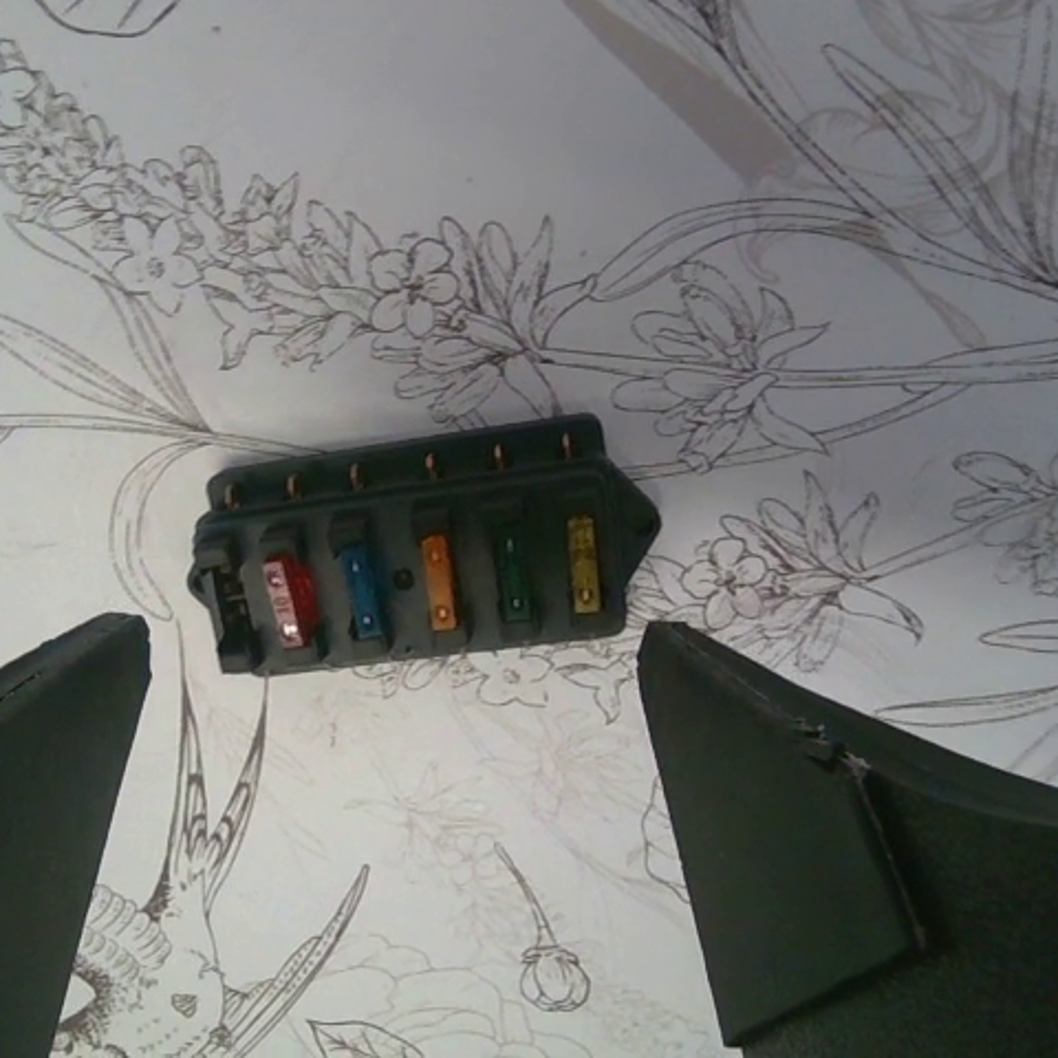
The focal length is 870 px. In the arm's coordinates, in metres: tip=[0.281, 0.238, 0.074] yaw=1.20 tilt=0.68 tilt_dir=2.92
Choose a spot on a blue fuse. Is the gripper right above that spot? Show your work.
Blue fuse: pixel (358, 563)
Spot straight below the gripper: (402, 579)
Offset right in the picture: about -0.008 m
Offset up in the picture: about 0.005 m
Picture right, in the arm's axes = (cos(yaw), sin(yaw)) = (cos(1.20), sin(1.20)) = (0.362, 0.932)
Picture up, in the arm's axes = (-sin(yaw), cos(yaw)) = (-0.932, 0.362)
Move = offset right * picture right + offset up * picture up = -0.008 * (0.362, 0.932) + 0.005 * (-0.932, 0.362) = (-0.008, -0.006) m
New position = tip + move = (0.281, 0.238) + (-0.008, -0.006) = (0.273, 0.232) m
Distance to move = sqrt((-0.008)^2 + (-0.006)^2) = 0.010 m
Lined up (within 0.02 m)? 0.010 < 0.02, so yes
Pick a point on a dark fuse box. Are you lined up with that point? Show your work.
Dark fuse box: pixel (494, 538)
Spot straight below the gripper: (402, 579)
Offset right in the picture: about 0.019 m
Offset up in the picture: about 0.011 m
Picture right, in the arm's axes = (cos(yaw), sin(yaw)) = (cos(1.20), sin(1.20)) = (0.362, 0.932)
Picture up, in the arm's axes = (-sin(yaw), cos(yaw)) = (-0.932, 0.362)
Move = offset right * picture right + offset up * picture up = 0.019 * (0.362, 0.932) + 0.011 * (-0.932, 0.362) = (-0.003, 0.022) m
New position = tip + move = (0.281, 0.238) + (-0.003, 0.022) = (0.278, 0.260) m
Distance to move = sqrt((-0.003)^2 + 0.022^2) = 0.022 m
Lined up (within 0.02 m)? 0.022 >= 0.02, so no
